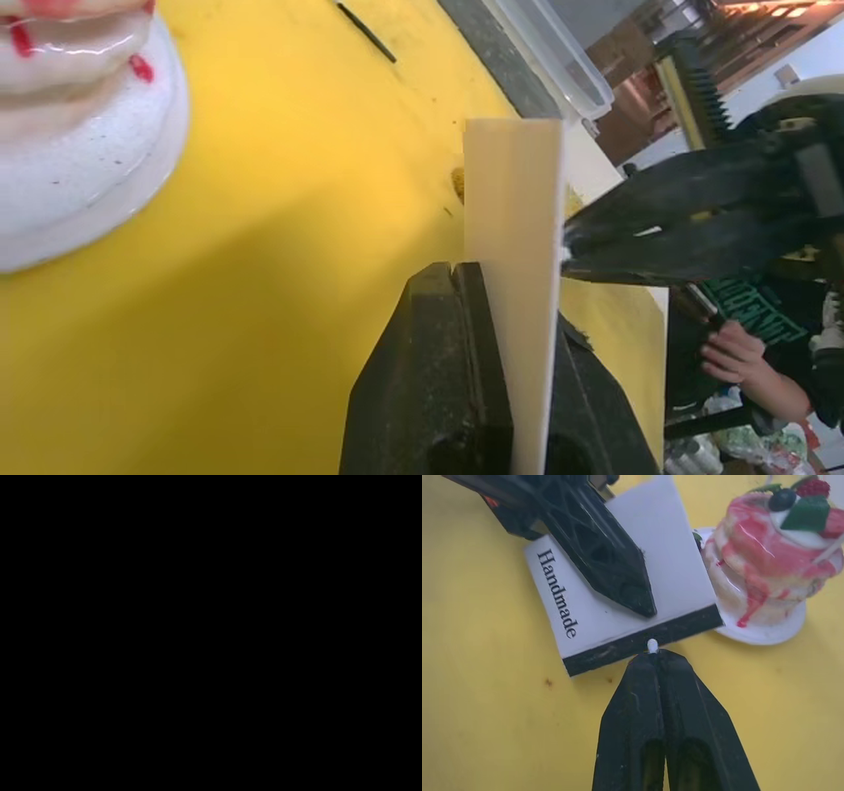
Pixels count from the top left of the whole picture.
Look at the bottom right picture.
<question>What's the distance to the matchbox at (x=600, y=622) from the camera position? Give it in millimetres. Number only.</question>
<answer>124</answer>
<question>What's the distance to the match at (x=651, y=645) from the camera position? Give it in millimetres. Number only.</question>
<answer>107</answer>
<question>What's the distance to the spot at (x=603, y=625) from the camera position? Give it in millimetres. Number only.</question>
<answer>123</answer>
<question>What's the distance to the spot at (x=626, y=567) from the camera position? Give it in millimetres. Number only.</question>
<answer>109</answer>
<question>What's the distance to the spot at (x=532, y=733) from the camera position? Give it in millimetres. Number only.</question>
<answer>135</answer>
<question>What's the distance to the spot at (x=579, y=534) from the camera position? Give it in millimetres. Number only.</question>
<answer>112</answer>
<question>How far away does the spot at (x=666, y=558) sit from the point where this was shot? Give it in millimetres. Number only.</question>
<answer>115</answer>
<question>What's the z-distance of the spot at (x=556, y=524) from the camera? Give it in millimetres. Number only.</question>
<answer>112</answer>
